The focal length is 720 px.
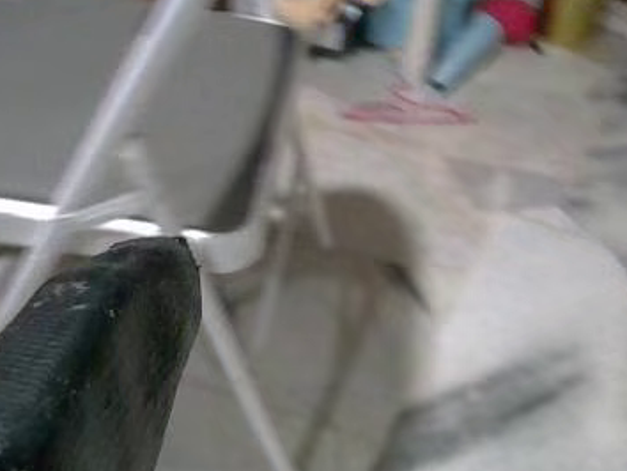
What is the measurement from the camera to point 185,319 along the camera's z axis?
0.098 meters

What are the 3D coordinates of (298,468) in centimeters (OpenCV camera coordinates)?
(-1.8, 28.0, 86.9)

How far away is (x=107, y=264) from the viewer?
84 mm

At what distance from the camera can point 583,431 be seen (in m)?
0.908

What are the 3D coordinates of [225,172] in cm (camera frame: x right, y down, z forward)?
(-7.7, -5.5, 64.9)

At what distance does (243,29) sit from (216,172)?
25.4 centimetres

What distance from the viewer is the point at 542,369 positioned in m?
0.974

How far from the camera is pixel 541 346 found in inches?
39.55

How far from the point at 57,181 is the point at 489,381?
2.027 feet

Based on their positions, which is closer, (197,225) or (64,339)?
(64,339)

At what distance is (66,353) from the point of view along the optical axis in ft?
0.219

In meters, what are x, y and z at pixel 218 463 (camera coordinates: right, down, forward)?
(-0.113, 0.273, 0.874)

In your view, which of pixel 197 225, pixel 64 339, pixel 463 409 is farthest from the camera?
pixel 463 409

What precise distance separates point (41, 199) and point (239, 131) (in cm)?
19.2

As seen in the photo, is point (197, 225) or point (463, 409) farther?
point (463, 409)

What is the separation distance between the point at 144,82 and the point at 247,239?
0.179 meters

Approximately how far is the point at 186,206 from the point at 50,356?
55.3cm

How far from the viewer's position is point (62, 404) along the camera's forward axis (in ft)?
0.208

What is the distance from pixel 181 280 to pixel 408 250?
1.048 m

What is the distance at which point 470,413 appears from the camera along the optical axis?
3.031 ft

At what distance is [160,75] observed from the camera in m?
0.480

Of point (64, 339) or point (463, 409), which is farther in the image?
point (463, 409)

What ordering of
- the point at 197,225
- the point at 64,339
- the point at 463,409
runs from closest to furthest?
1. the point at 64,339
2. the point at 197,225
3. the point at 463,409
